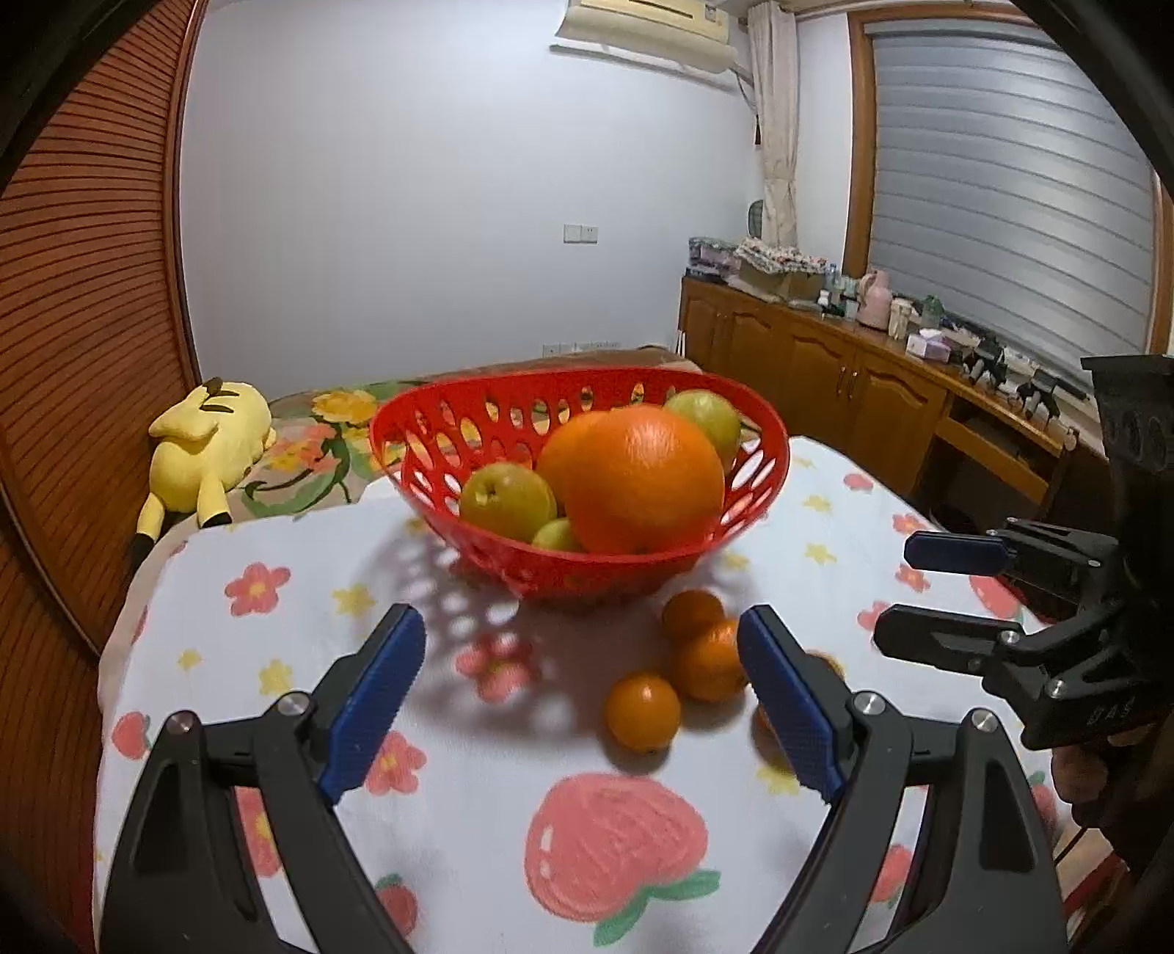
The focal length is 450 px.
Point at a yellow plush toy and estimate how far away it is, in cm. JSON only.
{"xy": [218, 432], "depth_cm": 67.4}
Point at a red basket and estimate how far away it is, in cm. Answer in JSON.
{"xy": [458, 425], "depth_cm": 31.7}
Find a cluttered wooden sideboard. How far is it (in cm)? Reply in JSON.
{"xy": [841, 385], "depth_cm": 140.0}
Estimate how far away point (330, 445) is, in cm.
95.1
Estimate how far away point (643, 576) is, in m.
0.191
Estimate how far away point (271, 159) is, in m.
1.148
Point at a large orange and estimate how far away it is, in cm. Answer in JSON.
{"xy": [646, 481], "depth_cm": 18.1}
